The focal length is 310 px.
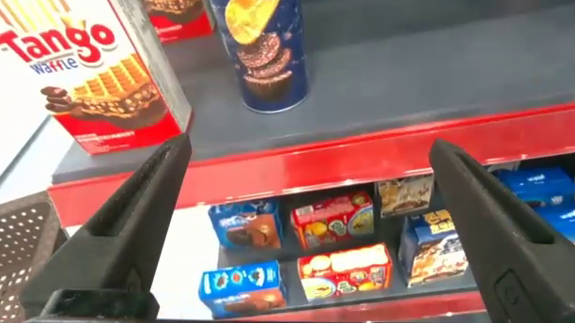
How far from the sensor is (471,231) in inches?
3.83

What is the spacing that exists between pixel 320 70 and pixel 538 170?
465 mm

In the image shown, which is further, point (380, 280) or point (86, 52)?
point (380, 280)

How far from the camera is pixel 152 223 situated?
90mm

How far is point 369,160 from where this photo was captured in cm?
26.0

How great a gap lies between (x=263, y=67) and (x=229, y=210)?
0.416 meters

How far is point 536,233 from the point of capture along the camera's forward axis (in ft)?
0.266

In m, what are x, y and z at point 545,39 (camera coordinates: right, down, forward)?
(0.248, -0.117, 0.299)

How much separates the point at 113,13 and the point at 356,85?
206 millimetres

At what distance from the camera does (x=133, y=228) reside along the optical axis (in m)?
0.080

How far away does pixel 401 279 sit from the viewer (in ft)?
1.806

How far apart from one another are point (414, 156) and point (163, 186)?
216 mm

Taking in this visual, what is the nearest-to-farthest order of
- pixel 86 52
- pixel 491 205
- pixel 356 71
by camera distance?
pixel 491 205 < pixel 86 52 < pixel 356 71

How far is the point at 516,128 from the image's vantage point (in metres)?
0.244

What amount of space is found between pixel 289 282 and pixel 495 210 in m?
0.552

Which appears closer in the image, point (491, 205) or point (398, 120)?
point (491, 205)

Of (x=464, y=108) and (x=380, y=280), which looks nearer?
(x=464, y=108)

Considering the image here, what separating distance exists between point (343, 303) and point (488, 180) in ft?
1.694

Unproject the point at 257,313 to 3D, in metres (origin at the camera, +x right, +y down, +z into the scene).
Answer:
(-0.055, 0.282, 0.569)

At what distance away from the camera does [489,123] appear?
9.58 inches

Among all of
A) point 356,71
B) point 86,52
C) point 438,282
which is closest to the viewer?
point 86,52

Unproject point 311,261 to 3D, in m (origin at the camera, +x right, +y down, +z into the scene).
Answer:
(0.042, 0.176, 0.543)

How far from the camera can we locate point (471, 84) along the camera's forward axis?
270mm
